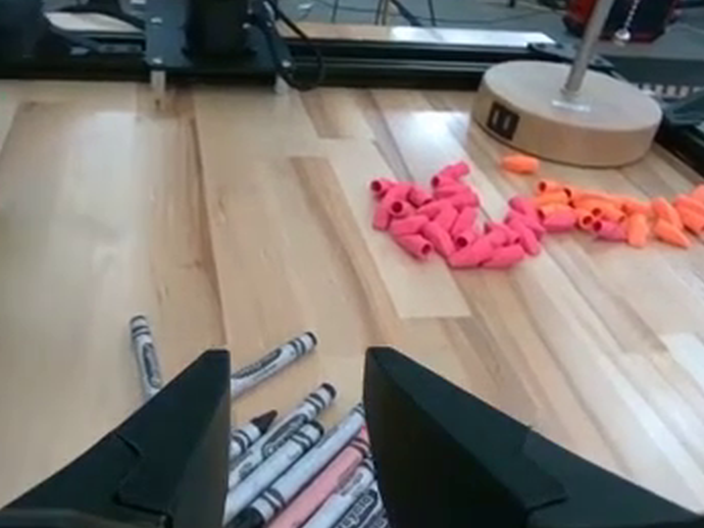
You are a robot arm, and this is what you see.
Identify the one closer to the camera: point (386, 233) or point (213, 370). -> Point (213, 370)
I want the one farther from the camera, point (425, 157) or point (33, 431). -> Point (425, 157)
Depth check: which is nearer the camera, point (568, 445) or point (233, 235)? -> Point (568, 445)
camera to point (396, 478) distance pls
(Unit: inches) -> 3.7 inches
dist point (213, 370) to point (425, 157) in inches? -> 17.2 inches
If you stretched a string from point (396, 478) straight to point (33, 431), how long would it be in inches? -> 8.4 inches
